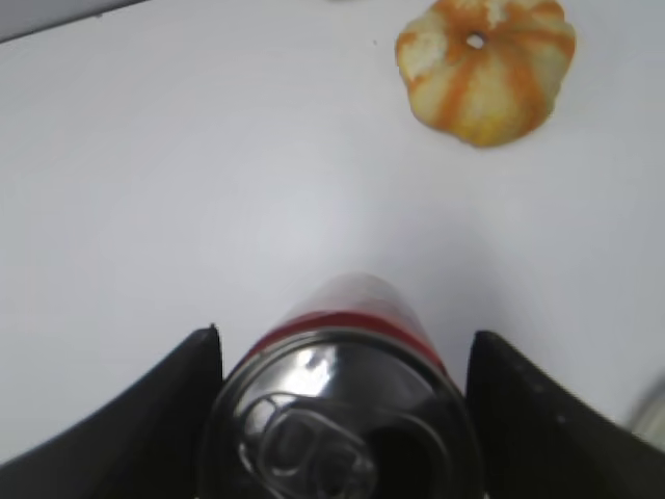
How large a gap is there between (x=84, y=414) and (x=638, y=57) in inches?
15.88

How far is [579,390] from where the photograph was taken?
0.974 feet

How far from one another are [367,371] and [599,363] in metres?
0.259

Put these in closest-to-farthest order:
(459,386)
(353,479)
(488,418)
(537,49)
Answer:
(353,479)
(488,418)
(537,49)
(459,386)

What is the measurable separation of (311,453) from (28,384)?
0.318m

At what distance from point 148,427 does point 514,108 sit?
0.810 ft

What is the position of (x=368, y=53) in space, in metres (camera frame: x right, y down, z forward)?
(0.021, -0.114, 0.321)

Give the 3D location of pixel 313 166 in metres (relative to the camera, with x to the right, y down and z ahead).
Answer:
(-0.014, -0.043, 0.321)

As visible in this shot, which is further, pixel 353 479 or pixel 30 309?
pixel 30 309

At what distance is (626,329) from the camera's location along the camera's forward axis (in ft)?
0.972

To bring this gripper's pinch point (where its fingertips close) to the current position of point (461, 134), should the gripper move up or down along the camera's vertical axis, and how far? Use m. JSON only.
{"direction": "up", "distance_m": 0.090}

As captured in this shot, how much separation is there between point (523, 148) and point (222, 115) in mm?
188

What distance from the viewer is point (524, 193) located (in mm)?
306

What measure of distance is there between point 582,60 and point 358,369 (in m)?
0.291

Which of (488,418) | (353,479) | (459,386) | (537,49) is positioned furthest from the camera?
(459,386)

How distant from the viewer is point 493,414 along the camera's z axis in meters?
0.103

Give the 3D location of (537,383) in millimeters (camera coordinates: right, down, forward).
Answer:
(37, 27, 93)

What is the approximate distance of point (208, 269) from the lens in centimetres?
32.4

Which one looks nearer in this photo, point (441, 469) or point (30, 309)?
point (441, 469)

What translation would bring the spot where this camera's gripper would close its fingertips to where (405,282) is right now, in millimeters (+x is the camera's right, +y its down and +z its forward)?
(41, -4, 190)

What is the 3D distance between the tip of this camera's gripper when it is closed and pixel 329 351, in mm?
33

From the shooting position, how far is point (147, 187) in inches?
13.02

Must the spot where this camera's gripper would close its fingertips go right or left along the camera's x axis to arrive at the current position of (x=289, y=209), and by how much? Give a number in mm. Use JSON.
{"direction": "left", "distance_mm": 31}

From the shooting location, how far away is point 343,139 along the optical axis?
319mm

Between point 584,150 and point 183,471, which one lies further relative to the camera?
point 584,150

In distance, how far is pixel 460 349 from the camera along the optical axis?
0.305 metres

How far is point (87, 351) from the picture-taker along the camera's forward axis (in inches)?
12.93
